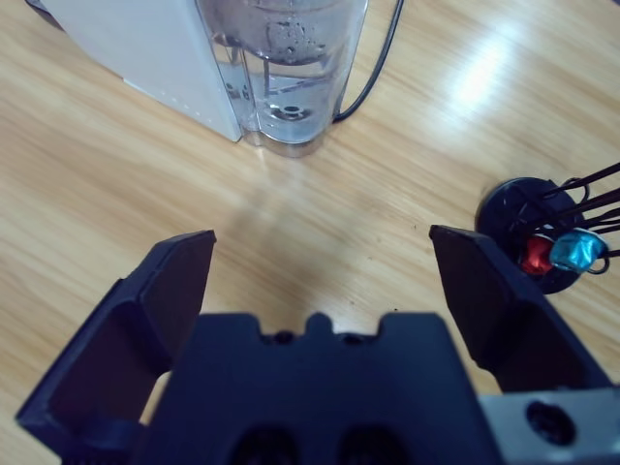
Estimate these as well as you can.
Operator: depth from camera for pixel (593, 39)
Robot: 0.317 m
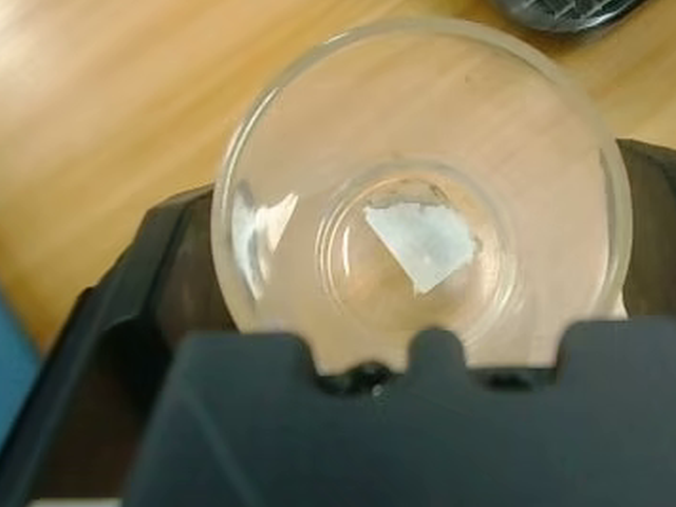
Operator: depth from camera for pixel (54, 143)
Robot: 0.218 m
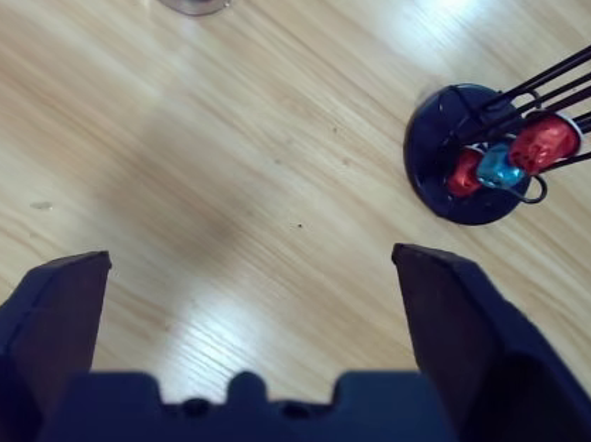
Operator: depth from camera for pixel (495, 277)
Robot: 0.358 m
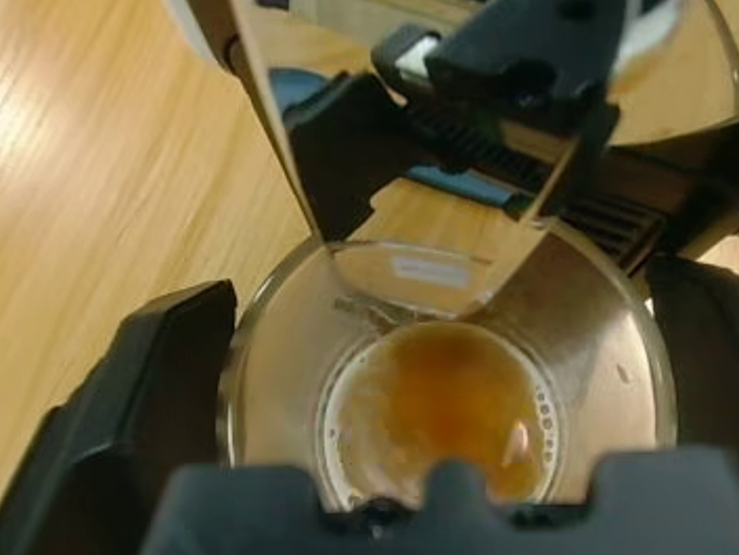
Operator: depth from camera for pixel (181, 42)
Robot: 0.253 m
